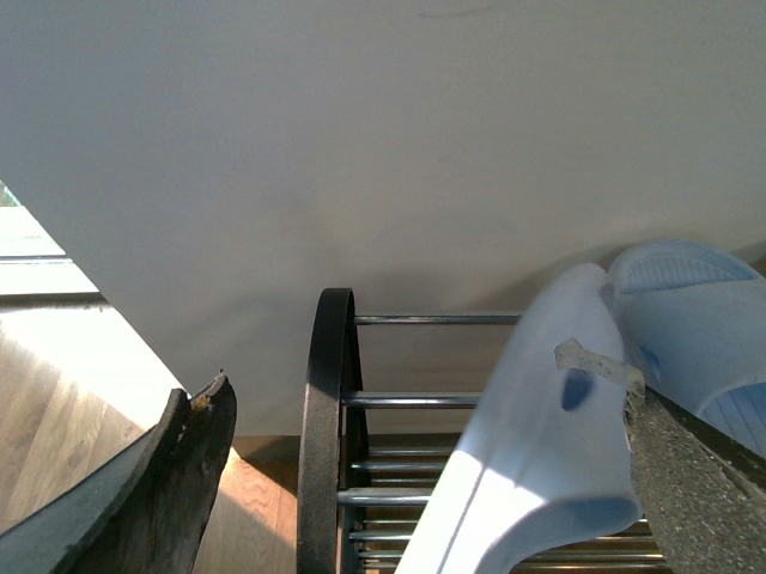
gripper tip distance to the pale blue slide at x=689, y=304: 9 inches.
